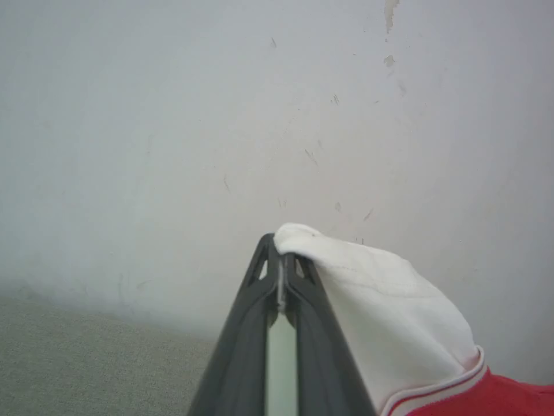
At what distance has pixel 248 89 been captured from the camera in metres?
0.421

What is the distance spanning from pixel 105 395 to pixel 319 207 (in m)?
0.377

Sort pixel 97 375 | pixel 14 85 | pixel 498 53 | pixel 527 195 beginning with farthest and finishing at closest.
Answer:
pixel 527 195 → pixel 498 53 → pixel 14 85 → pixel 97 375

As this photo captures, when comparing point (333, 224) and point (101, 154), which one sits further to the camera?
point (333, 224)

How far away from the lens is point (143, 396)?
1.045 ft

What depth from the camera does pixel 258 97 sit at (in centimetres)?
42.6

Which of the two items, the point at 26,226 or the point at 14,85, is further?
the point at 26,226

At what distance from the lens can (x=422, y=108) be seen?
46.0 centimetres

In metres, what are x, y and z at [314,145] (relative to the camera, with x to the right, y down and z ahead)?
(0.061, -0.102, 0.461)

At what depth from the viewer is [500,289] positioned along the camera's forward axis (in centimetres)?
61.9

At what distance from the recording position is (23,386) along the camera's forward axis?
0.283 meters

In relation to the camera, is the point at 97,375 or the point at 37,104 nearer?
the point at 97,375

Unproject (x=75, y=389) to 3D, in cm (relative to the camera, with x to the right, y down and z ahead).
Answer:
(-21.0, 18.9, 30.1)

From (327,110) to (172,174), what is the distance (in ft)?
0.869

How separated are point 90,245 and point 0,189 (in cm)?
15.1

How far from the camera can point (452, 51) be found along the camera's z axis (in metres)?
0.437

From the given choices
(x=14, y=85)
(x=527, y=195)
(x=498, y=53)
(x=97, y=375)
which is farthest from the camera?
(x=527, y=195)

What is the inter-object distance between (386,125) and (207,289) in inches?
16.84

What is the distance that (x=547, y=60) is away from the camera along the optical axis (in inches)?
18.15

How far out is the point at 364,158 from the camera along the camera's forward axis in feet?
1.566

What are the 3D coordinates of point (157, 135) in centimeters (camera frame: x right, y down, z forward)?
(-17.8, -10.8, 42.8)

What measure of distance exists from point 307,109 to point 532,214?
532 millimetres

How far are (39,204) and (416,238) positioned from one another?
2.133 feet
